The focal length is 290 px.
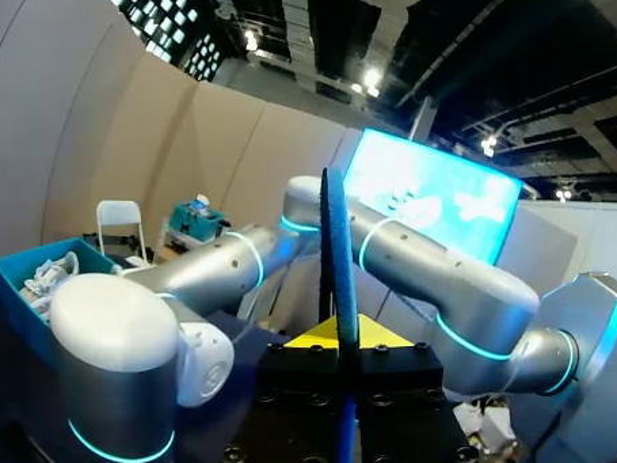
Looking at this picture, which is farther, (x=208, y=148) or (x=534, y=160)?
(x=534, y=160)

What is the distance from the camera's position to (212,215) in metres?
1.998

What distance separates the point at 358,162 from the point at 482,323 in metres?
1.566

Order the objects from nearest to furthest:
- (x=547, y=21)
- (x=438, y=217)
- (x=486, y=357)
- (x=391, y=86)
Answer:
(x=486, y=357) < (x=438, y=217) < (x=547, y=21) < (x=391, y=86)

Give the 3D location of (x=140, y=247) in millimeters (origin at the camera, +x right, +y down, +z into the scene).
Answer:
(-1638, 188, 2436)

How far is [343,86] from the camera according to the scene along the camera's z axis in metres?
6.642

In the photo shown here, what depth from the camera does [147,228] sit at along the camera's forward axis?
2639mm

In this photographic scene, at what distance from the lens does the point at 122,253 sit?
2414 millimetres

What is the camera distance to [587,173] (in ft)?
14.631

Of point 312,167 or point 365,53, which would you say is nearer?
point 312,167

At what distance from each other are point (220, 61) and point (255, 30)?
4.647 feet

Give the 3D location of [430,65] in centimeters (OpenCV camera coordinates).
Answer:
(238.5, -334.4, 470.4)

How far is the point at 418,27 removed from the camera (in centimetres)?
388.8

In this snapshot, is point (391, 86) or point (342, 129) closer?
point (342, 129)

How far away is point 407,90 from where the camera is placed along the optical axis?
5.814 metres

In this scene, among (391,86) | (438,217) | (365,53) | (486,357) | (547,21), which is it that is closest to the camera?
(486,357)

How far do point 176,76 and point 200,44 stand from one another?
4561mm

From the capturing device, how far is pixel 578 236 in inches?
67.24

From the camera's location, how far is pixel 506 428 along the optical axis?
4.508ft

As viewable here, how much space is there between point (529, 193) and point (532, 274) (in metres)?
5.993

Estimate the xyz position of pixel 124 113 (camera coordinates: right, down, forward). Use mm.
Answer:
(-1624, -936, 1930)

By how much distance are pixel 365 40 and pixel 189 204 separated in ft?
16.794

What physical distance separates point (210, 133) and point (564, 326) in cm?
276.8
